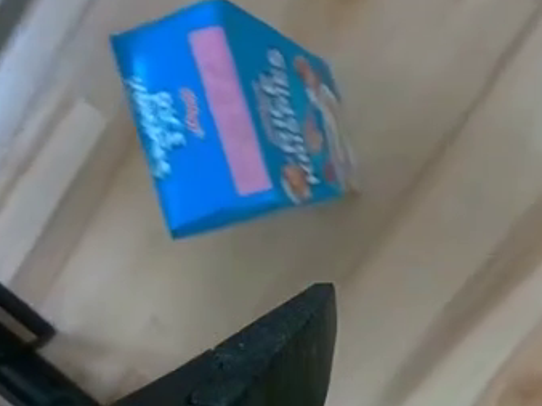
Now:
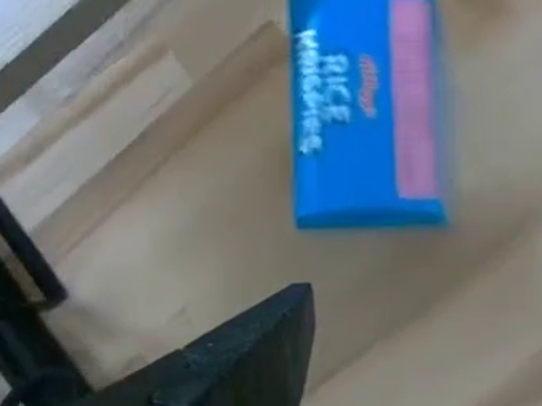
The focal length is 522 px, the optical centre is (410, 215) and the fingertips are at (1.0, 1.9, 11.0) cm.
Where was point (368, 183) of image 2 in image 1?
[214, 190]
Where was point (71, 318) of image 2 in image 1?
[64, 349]
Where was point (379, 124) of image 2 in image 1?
[209, 141]
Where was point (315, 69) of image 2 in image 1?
[147, 108]
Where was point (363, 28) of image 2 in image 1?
[176, 64]
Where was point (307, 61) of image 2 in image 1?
[140, 103]
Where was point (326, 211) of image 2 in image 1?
[189, 219]
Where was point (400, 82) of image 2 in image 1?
[215, 104]
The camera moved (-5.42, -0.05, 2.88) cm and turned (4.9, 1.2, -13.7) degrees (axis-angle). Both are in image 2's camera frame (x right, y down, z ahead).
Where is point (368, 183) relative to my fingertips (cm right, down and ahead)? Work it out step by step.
Match in image 1: (214, 190)
Lens distortion: small
With the camera's turn undone = (214, 190) rotated by (-4.9, -1.2, 13.7) degrees = (209, 187)
Disparity in x = 209 - 368 = -159 px
Pixels from centre = 209 - 410 = -201 px
Depth = (focal length × move right - pixels from centre × move ahead) / disparity = (522 × (-5.42) - (-201) × 2.88) / (-159) = (-2829.24 - (-578.88)) / (-159) = -2250.36 / (-159) = 14.2 cm
Right of the camera = (x - centre x) × depth / focal length = (368 - 410) × 14.2 / 522 = -1.1 cm
Down from the camera = (y - centre y) × depth / focal length = (183 - 215) × 14.2 / 522 = -0.9 cm
From the fingertips = (right, down, depth) - fingertips = (-1.1, -0.9, 14.2) - (1.0, 1.9, 11.0) = (-2.1, -2.8, 3.2) cm
Between the fingers? no
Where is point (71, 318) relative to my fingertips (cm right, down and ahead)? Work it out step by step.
Match in image 1: (64, 349)
Lens distortion: small
With the camera's turn undone = (64, 349) rotated by (-4.9, -1.2, 13.7) degrees = (13, 309)
Disparity in x = 13 - 71 = -58 px
Pixels from centre = 13 - 410 = -397 px
Depth = (focal length × move right - pixels from centre × move ahead) / disparity = (522 × (-5.42) - (-397) × 2.88) / (-58) = (-2829.24 - (-1143.36)) / (-58) = -1685.88 / (-58) = 29.1 cm
Right of the camera ≈ -19.2 cm
Down from the camera ≈ 5.8 cm
From the fingertips = (right, down, depth) - fingertips = (-19.2, 5.8, 29.1) - (1.0, 1.9, 11.0) = (-20.2, 3.9, 18.1) cm
Between the fingers? no
